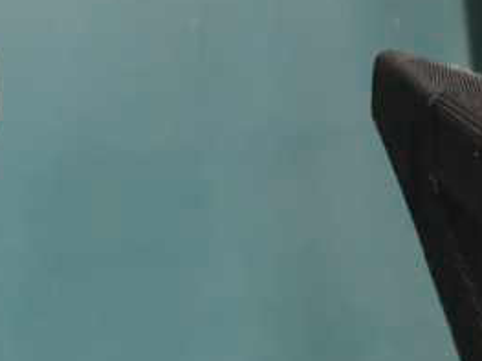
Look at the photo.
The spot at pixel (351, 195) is 0 cm above the work surface.
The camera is 26 cm above the work surface.
